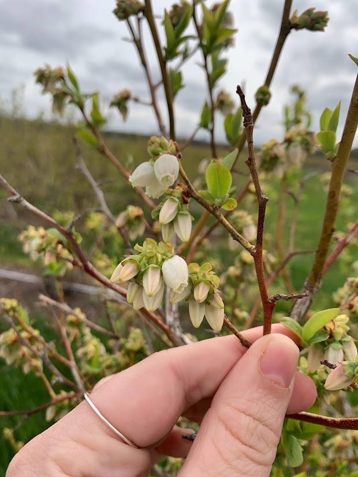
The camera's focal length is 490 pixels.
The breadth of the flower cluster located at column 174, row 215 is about 11 millimetres.
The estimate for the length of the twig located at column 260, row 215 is 66 millimetres.
